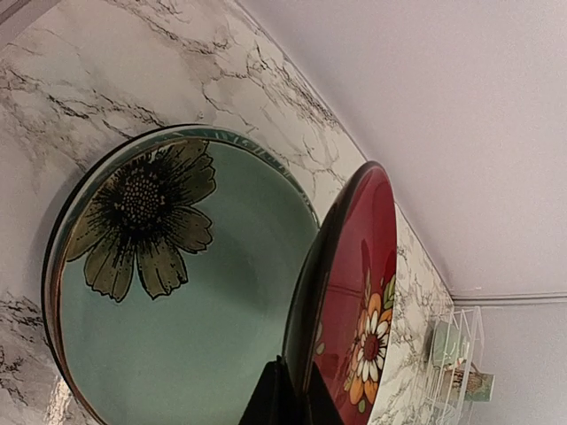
1. Checking: how far is the surface at (525, 104) from my camera right now (inches)? Leave out the unit.
10.7
2. Could you estimate how far the surface at (33, 264) is from the camera (inches)? Leave out the unit.
4.8
3. From this vantage point, how far off is the surface at (213, 358) (inches)? Leave out the unit.
6.8
